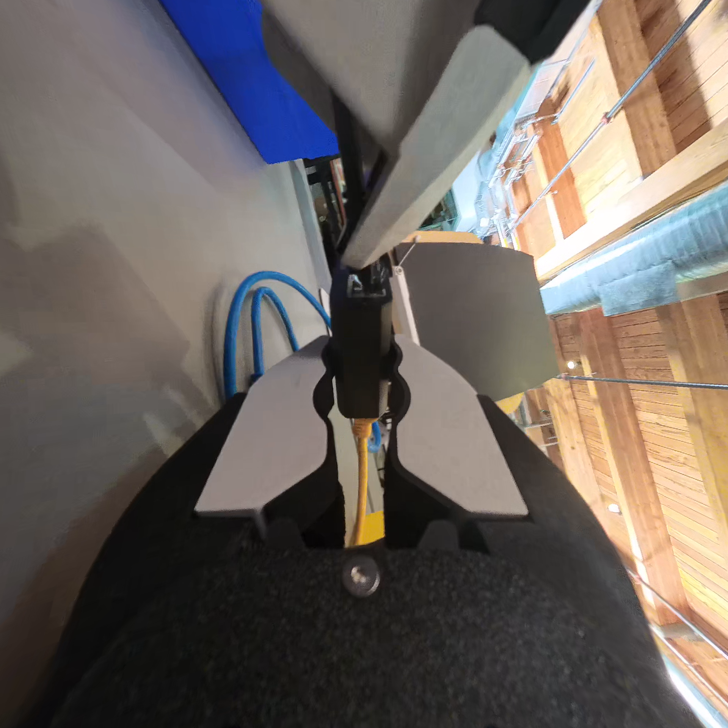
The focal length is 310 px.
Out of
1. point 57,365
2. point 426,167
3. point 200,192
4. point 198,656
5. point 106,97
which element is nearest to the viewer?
point 198,656

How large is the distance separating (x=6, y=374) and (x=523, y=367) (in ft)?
2.140

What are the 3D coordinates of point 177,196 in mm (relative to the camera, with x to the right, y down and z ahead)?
(-104, -93, 170)

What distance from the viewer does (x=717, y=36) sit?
211.9cm

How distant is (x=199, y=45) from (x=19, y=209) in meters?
0.245

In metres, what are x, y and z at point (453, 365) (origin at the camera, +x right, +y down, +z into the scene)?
(0.145, 0.002, 0.494)

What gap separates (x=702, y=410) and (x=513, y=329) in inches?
126.36

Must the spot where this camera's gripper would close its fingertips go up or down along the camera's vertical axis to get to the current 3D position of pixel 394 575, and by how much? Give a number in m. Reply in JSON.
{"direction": "down", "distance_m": 0.044}

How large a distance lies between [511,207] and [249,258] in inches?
218.30

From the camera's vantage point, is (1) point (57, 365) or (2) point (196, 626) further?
(1) point (57, 365)

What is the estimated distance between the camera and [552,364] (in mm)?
670

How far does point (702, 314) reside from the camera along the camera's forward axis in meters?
2.532

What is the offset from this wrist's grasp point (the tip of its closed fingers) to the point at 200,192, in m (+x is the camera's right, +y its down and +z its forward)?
(-0.105, -0.101, 0.054)

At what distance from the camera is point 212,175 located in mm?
220

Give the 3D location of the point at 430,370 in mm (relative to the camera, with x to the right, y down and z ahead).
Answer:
(23, 2, 104)

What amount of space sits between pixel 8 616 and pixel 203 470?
0.168ft

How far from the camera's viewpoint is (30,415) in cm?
8.0

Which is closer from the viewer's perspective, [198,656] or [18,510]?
[198,656]

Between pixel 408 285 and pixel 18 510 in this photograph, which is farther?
pixel 408 285

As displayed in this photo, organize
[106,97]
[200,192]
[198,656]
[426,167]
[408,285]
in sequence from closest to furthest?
[198,656] → [426,167] → [106,97] → [200,192] → [408,285]

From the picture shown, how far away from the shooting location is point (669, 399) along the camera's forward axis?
127.19 inches

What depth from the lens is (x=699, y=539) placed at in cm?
328.4

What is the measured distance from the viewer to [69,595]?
0.078 metres

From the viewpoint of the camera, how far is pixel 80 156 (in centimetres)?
11.4

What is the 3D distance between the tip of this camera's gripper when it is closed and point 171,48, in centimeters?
24.5

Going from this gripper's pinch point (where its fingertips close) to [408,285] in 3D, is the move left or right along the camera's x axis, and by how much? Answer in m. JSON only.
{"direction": "right", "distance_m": 0.070}
